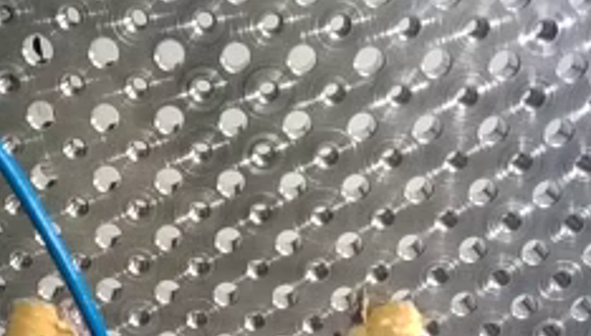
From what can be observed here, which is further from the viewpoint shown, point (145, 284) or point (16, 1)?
point (145, 284)

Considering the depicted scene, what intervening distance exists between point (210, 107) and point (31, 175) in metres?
0.06

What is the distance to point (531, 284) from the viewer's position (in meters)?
0.26

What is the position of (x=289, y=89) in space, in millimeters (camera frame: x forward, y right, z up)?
(235, -2, 24)

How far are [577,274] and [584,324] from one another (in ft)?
0.06

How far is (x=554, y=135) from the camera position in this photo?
24.9 cm

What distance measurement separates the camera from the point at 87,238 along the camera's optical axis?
244mm

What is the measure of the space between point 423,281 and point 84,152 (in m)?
0.12

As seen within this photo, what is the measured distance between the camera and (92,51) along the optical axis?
22.6 centimetres

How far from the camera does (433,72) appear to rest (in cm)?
23.8

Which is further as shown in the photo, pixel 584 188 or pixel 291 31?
pixel 584 188

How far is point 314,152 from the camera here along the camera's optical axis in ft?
0.80

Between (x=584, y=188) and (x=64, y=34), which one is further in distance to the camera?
(x=584, y=188)

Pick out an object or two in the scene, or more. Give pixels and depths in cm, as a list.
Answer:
- bench (425, 87): 23.9 cm

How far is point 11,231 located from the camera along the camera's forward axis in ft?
0.79

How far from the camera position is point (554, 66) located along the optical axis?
0.24 m

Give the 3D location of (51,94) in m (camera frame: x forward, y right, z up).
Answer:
(0.229, -0.075, 0.023)

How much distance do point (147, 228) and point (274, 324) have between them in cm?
5.5
